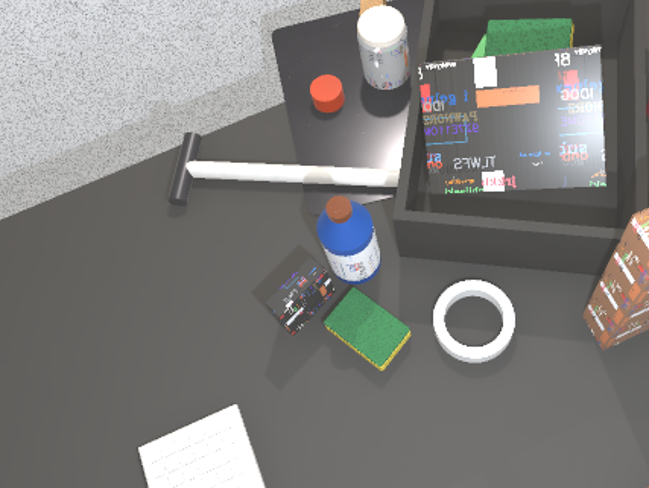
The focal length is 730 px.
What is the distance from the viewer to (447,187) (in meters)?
0.932

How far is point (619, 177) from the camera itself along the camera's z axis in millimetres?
961

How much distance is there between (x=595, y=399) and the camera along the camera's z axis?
2.878 ft

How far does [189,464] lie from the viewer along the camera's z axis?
91.7cm

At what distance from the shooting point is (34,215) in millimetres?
1116

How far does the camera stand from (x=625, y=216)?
0.897 meters

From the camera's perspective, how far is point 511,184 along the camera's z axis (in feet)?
2.956

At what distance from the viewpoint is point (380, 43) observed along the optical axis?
1.000 m

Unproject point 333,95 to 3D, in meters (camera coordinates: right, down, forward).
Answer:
(0.014, -0.222, 1.077)

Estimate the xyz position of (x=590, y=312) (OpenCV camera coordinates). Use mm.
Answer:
(329, 85, 882)

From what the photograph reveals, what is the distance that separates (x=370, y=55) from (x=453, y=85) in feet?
0.596

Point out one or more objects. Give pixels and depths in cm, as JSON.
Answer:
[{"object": "box", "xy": [514, 120], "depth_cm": 87.8}]
